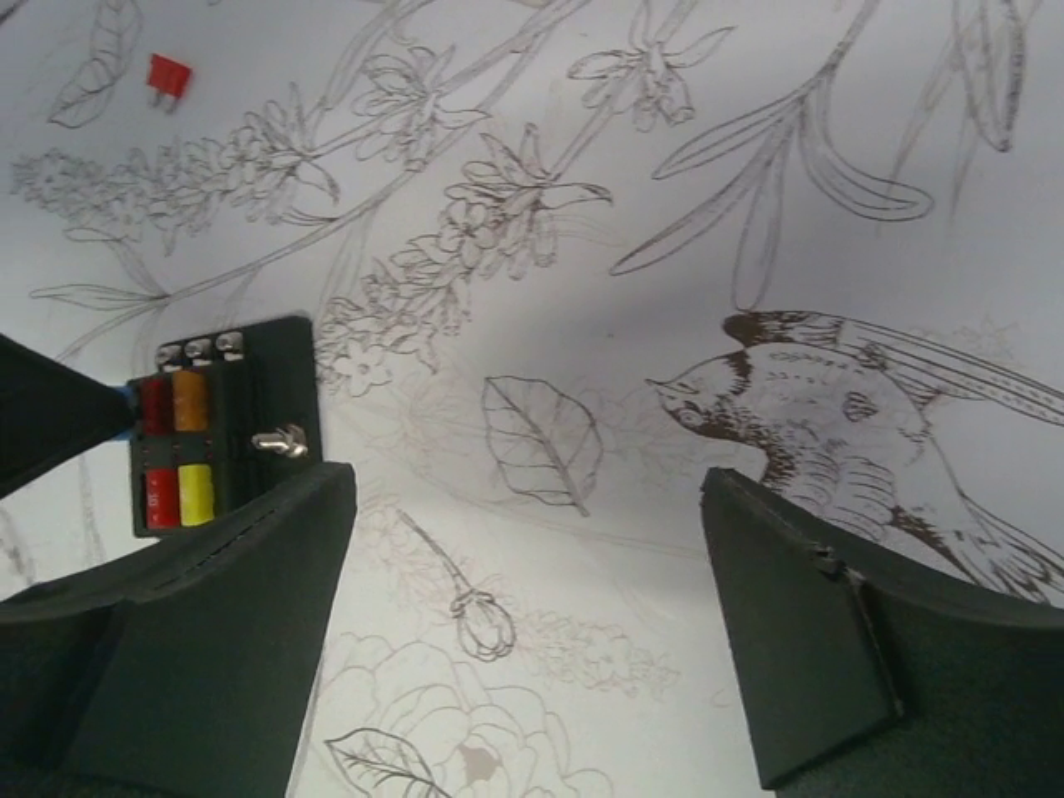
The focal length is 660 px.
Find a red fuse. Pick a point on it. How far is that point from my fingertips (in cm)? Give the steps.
Where the fingertips would meet: pixel (512, 482), depth: about 14.9 cm
Red fuse: pixel (160, 481), depth: about 21.7 cm
Ahead = object depth - fingertip depth = 21.7 - 14.9 = 6.8 cm
Right of the fingertips: about -12.0 cm
Down from the fingertips: about 0.8 cm
Distance = sqrt(ahead^2 + right^2 + down^2) = sqrt(6.8^2 + (-12.0)^2 + 0.8^2) = 13.8 cm
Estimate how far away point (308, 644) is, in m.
0.12
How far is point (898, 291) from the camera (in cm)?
16.2
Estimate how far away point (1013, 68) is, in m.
0.15
